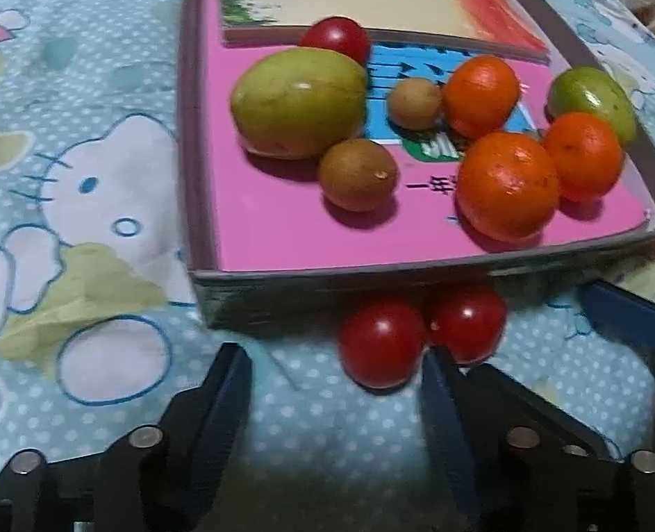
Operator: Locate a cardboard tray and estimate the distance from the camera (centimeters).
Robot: (417, 276), 12.1 centimeters
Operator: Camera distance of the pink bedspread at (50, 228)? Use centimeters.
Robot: I'd need a view that shows the pink bedspread, and this one doesn't.
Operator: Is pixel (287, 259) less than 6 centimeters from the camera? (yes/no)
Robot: no
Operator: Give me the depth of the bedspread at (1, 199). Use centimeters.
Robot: I'd say 11.8 centimeters.
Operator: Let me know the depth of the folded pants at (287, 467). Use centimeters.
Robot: The camera can't see the folded pants from here.
